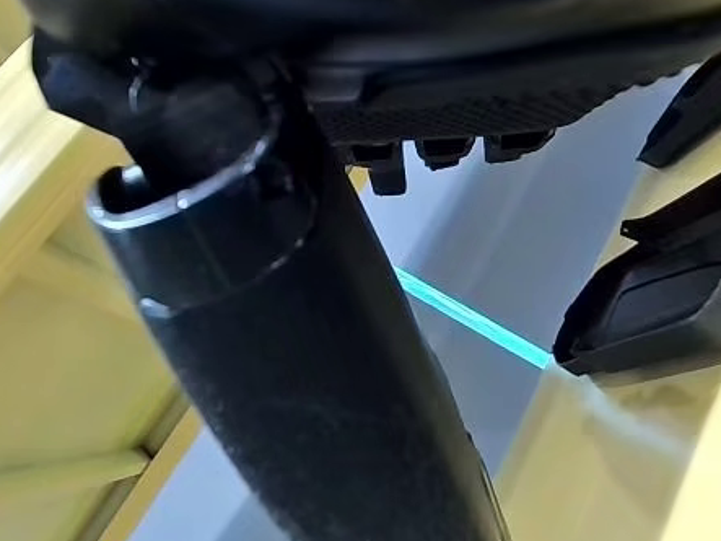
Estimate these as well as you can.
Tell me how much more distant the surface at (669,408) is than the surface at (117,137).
About 0.286 metres
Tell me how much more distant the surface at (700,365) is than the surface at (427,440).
About 0.264 metres
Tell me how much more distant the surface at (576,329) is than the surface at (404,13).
About 0.475 metres
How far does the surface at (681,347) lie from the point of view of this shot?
About 0.334 metres
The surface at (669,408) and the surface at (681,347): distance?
About 0.048 metres
